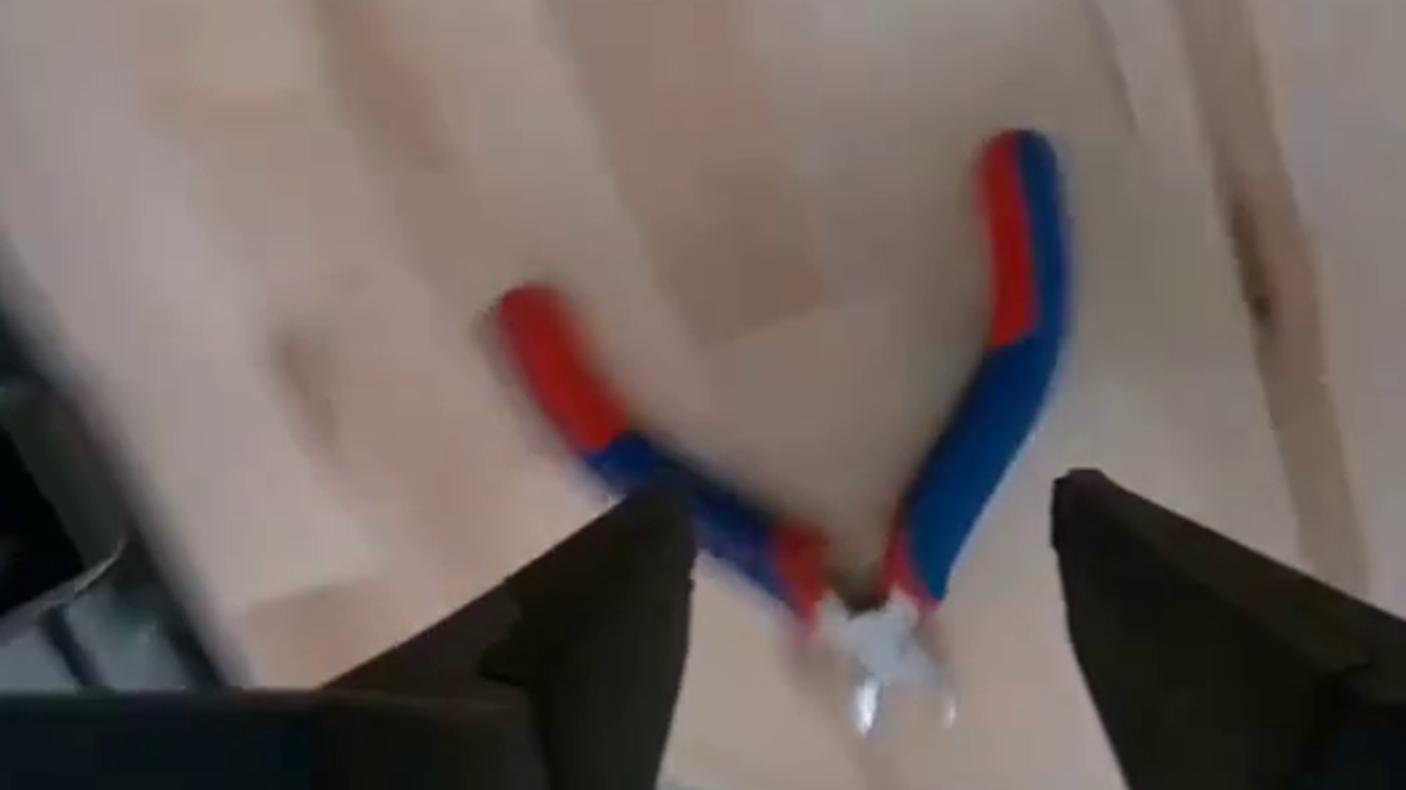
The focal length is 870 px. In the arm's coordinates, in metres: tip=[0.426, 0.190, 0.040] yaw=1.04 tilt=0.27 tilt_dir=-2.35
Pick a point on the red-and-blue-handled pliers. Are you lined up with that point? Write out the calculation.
Red-and-blue-handled pliers: at (948, 500)
Where the gripper would land: (919, 405)
Gap right in the picture ≈ 0.006 m
Gap up in the picture ≈ -0.016 m
Picture right, in the arm's axes = (cos(yaw), sin(yaw)) = (cos(1.04), sin(1.04)) = (0.506, 0.862)
Picture up, in the arm's axes = (-sin(yaw), cos(yaw)) = (-0.862, 0.506)
Move = gap right × picture right + gap up × picture up = 0.006 × (0.506, 0.862) + (-0.016) × (-0.862, 0.506) = (0.017, -0.003) m
Goal = tip + move = (0.426, 0.190) + (0.017, -0.003) = (0.443, 0.187) m
Length of the move = √(0.017² + (-0.003)²) = 0.017 m
Lined up (within 0.02 m)? 0.017 < 0.02, so yes
